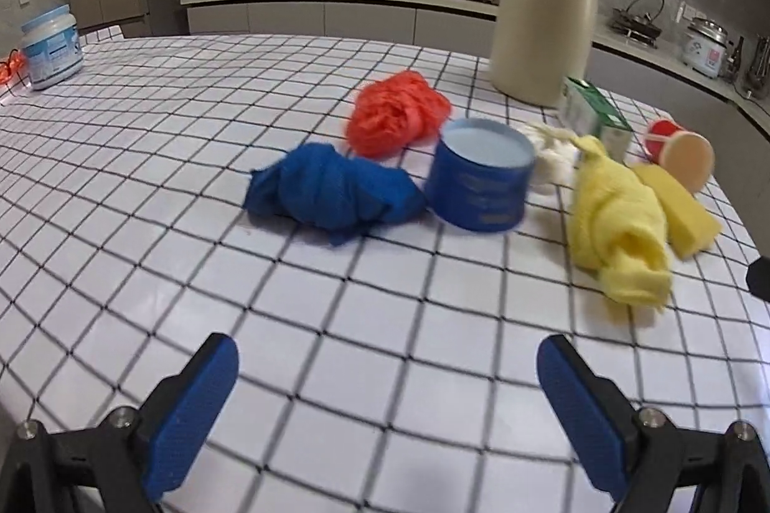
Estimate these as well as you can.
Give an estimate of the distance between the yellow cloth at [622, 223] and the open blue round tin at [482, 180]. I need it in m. 0.093 m
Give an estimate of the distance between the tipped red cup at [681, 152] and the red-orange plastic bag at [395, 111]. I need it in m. 0.293 m
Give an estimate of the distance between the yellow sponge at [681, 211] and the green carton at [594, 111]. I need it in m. 0.124 m
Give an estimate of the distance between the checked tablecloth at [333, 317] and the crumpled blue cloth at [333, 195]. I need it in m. 0.071 m
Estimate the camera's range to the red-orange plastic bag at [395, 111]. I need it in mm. 300 mm
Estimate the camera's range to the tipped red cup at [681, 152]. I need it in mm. 292 mm
